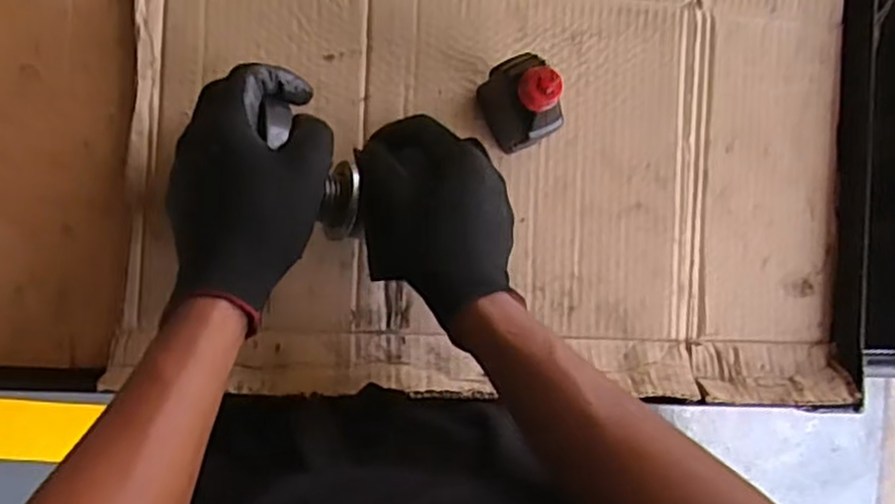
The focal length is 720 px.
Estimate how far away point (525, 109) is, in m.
0.496
